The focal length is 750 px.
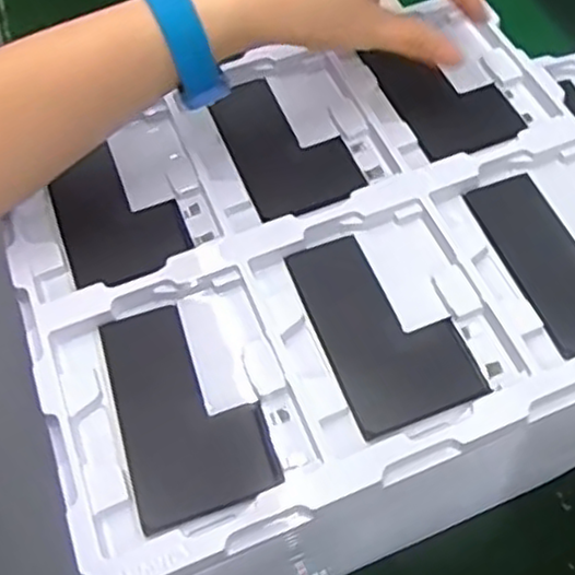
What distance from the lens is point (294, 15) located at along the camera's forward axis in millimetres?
377

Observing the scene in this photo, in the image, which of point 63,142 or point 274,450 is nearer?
point 274,450

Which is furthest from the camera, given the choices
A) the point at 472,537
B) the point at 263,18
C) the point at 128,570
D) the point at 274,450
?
the point at 472,537

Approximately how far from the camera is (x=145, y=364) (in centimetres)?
36.8

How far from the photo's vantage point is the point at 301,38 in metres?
0.387

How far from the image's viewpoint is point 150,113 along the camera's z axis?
453 millimetres

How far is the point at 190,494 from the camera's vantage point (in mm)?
327

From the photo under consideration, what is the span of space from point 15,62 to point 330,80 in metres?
0.185

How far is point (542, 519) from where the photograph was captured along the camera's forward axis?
41.7cm

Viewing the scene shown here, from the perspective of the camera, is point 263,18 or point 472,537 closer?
point 263,18

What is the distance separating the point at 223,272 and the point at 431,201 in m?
0.115

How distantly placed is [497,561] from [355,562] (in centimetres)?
8.0

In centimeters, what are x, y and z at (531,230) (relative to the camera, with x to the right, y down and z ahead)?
(12.8, -3.0, 38.5)

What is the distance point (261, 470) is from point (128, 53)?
21.1 cm

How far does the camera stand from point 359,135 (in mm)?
433

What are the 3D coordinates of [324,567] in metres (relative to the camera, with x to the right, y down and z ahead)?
(0.019, 0.141, 0.379)

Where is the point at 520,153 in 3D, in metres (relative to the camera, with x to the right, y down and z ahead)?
(0.128, -0.073, 0.405)

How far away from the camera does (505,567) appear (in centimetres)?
40.8

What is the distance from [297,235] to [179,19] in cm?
12.1

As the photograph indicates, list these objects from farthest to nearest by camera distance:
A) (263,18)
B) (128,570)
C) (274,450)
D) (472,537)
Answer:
(472,537) → (263,18) → (274,450) → (128,570)

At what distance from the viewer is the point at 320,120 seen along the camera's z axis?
44.0 centimetres

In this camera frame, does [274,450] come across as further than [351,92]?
No

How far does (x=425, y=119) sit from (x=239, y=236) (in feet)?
0.474
